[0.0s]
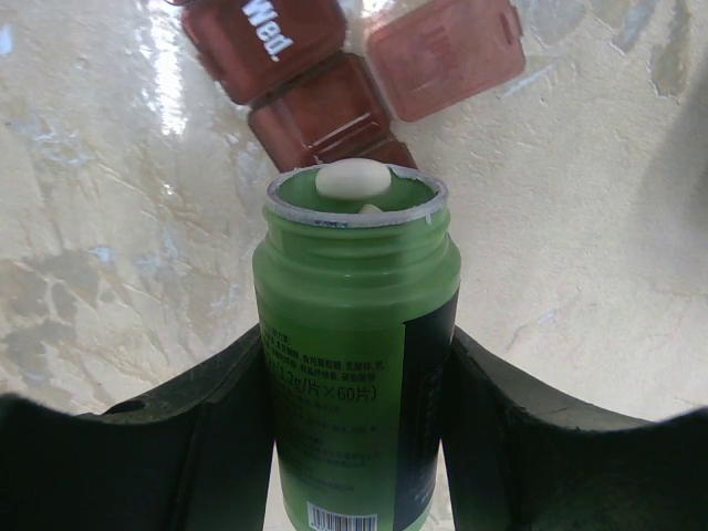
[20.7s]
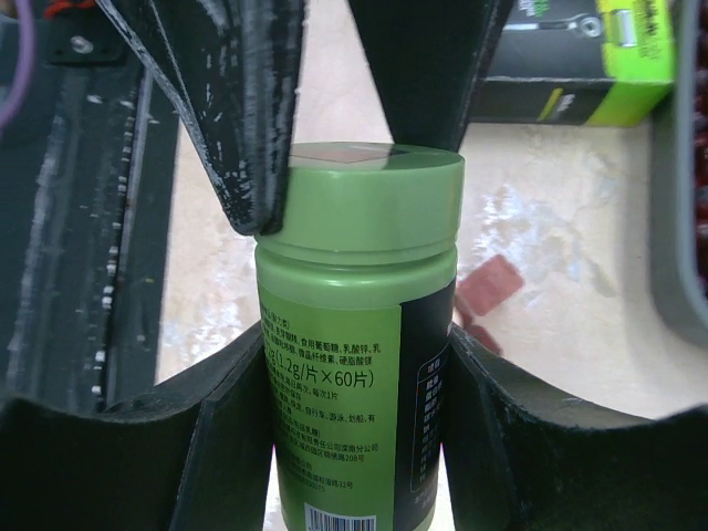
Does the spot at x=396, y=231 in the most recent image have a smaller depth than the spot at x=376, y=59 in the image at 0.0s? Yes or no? yes
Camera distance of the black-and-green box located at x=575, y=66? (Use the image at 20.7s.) about 31cm
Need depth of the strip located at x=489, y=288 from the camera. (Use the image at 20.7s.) about 30cm
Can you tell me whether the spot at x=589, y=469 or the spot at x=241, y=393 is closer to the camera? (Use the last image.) the spot at x=589, y=469
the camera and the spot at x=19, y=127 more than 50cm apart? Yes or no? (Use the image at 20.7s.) no
